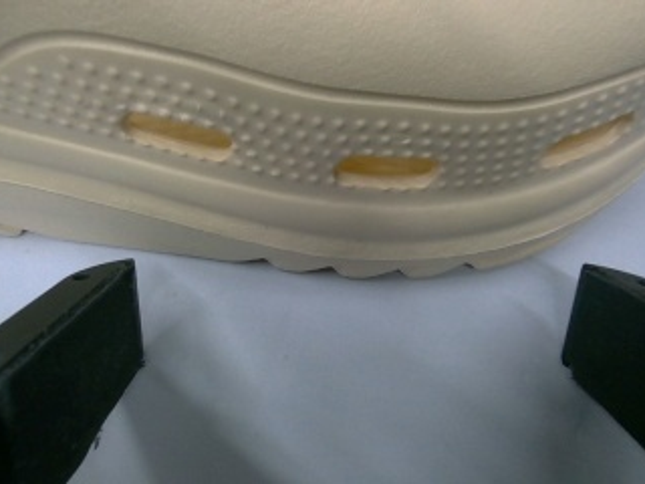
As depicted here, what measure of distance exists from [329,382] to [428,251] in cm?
4.4

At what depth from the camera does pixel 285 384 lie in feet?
0.390

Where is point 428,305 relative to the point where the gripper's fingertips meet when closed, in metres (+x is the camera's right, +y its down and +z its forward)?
(0.026, 0.012, 0.018)

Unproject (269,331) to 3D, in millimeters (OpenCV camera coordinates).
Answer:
(-15, 26, 125)

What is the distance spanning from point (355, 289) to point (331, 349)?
2.0cm

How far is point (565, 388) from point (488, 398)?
0.066 ft

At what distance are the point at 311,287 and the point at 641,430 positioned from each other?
82 millimetres

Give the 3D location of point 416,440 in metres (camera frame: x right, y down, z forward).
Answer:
(0.024, 0.051, 0.113)

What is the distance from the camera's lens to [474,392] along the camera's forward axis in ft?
0.391

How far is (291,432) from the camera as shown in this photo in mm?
113

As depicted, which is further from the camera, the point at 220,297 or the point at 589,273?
the point at 220,297

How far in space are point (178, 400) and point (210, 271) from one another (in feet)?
0.124

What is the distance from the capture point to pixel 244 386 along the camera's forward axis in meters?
0.118

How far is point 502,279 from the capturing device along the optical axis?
0.440ft

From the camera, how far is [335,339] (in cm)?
12.5

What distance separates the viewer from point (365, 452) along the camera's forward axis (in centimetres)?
11.2

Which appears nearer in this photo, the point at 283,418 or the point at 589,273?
the point at 589,273

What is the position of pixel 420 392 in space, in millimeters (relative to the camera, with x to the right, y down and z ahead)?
(26, 41, 119)

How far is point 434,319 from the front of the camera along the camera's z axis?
12.8 cm

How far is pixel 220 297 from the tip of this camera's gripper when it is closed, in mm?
40

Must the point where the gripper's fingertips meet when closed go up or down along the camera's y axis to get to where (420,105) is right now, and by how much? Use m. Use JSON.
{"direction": "up", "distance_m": 0.031}

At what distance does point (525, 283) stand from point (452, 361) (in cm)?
3.4

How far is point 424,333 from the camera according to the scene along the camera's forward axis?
0.414ft

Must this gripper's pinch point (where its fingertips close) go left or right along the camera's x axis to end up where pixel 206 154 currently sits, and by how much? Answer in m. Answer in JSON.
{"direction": "left", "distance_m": 0.031}
